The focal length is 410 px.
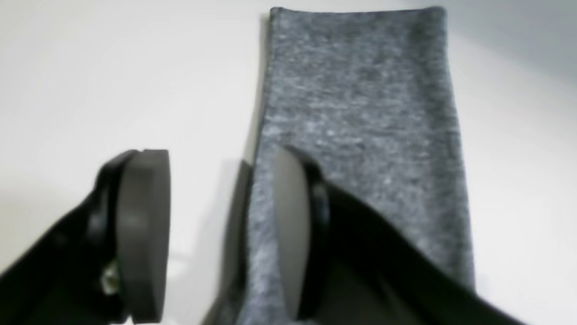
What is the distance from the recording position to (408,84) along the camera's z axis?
249 mm

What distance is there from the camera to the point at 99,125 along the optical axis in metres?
0.225

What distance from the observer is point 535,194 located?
231 mm

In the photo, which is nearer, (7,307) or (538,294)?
(7,307)

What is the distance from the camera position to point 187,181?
21.7 cm

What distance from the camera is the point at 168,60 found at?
9.65 inches

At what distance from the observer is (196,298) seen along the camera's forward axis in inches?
7.67

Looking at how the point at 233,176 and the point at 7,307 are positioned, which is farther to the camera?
the point at 233,176

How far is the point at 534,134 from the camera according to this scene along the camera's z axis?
244 millimetres

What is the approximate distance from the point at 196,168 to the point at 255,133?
3.9 cm

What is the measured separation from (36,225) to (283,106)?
153 mm

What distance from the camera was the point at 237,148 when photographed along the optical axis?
0.227 meters

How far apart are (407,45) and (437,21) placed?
0.077 feet

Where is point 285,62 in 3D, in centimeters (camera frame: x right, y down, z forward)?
(-0.3, -5.9, 24.8)

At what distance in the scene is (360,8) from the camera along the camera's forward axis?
0.267m

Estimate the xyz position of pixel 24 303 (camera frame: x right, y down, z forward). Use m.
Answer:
(-0.041, 0.022, 0.057)

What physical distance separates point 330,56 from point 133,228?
0.647 feet

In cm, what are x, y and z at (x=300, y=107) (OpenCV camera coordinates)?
(0.6, -3.1, 23.8)

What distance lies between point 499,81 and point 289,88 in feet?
0.383

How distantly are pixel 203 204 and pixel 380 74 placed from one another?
127 mm
